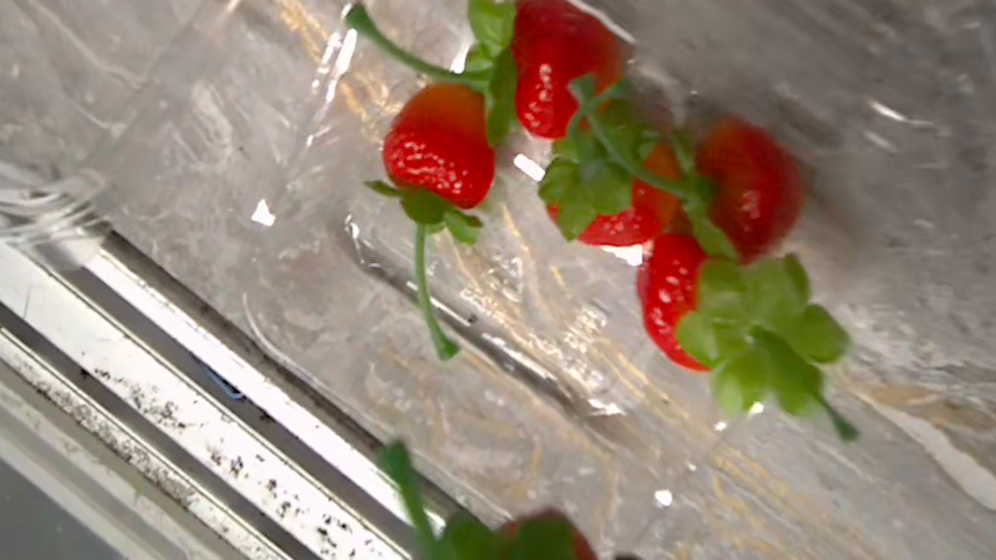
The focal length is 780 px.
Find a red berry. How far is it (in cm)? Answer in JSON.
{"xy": [566, 45], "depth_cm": 15.5}
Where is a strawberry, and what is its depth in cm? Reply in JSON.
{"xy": [743, 161], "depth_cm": 15.3}
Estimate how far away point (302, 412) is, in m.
0.213
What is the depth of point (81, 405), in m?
0.231
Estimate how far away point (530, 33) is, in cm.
15.6
